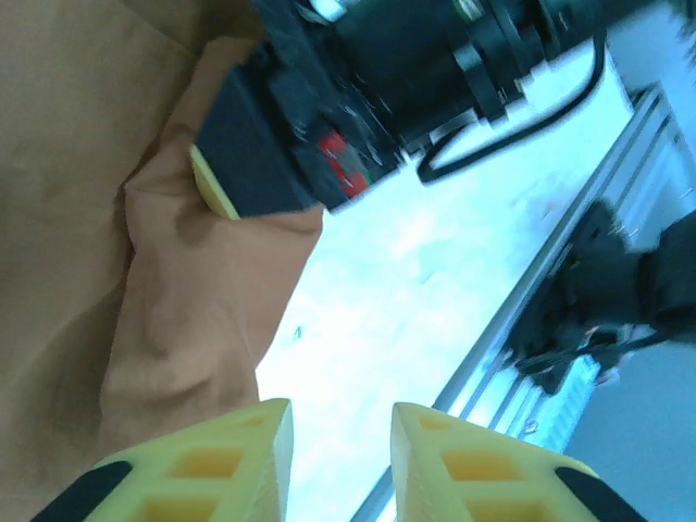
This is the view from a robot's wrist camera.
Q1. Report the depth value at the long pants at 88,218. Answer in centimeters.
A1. Maybe 19.4 centimeters.

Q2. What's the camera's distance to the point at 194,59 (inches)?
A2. The camera is 8.8 inches from the point at 194,59.

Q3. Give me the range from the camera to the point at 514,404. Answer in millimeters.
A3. Maybe 343 millimeters.

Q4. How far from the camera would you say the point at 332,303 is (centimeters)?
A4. About 26.0 centimeters.

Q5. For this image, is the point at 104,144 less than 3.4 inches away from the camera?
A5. Nope.

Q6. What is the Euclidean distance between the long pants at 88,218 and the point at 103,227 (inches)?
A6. Looks like 0.3 inches.

